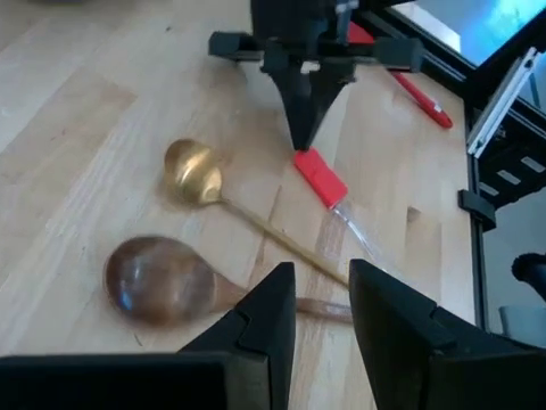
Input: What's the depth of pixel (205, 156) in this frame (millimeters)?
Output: 282 mm
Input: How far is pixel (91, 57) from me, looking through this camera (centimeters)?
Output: 31.0 cm
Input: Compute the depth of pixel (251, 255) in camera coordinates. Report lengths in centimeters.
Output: 28.9 cm
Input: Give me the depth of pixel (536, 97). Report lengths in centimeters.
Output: 304.4 cm
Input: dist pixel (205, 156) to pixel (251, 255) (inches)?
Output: 3.3 in
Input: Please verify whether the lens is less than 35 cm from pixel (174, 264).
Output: yes
